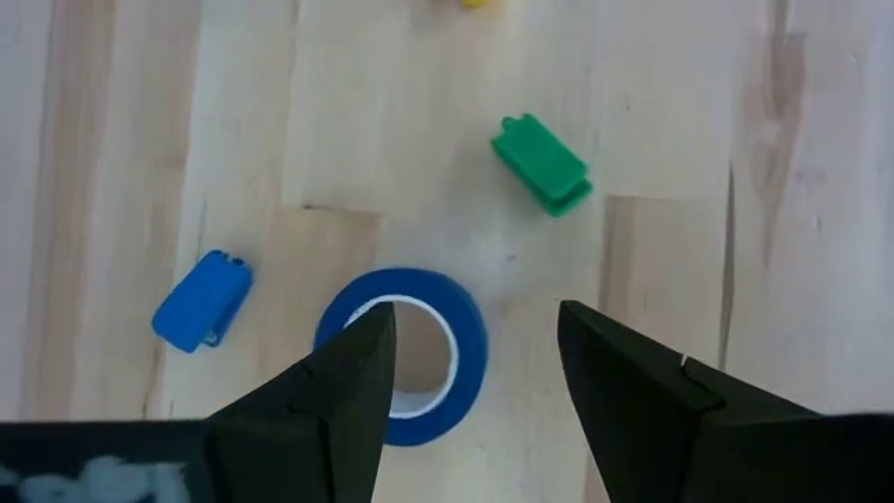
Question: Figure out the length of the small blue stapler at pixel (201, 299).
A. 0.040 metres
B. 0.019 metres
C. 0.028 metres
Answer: A

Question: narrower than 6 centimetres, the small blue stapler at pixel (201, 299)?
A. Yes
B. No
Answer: A

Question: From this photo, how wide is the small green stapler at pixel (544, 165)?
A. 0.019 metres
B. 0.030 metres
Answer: A

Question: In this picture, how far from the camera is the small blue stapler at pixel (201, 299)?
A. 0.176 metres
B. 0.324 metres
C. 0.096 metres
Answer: A

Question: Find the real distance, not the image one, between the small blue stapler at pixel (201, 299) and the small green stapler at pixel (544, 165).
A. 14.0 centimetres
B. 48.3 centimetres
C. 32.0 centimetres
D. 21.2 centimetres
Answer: A

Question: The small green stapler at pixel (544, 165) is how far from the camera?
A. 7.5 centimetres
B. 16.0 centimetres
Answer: B

